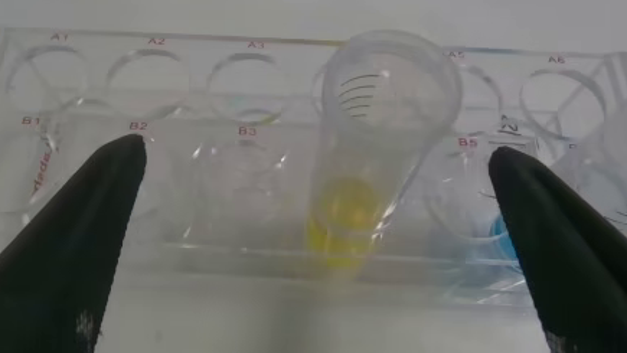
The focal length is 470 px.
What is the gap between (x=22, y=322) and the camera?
67 mm

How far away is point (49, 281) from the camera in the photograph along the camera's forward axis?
74mm

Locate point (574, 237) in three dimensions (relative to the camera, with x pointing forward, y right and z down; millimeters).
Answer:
(92, 49, 11)

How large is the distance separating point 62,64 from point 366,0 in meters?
0.175

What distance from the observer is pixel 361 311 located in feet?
0.653

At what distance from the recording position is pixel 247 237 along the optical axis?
20.5 cm

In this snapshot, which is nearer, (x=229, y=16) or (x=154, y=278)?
(x=154, y=278)

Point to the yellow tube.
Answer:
[375, 141]

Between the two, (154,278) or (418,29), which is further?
(418,29)

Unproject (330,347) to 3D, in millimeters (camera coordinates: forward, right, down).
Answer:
(192, 7, 70)

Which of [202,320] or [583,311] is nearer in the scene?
[583,311]

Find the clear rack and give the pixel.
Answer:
(296, 159)

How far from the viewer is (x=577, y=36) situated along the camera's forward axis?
0.903ft

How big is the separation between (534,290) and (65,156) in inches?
8.13

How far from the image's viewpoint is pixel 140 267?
0.650 feet

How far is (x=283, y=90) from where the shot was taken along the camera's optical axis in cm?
22.2

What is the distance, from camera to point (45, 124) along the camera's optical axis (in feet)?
0.742

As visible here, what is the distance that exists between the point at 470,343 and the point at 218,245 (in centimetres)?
11.3
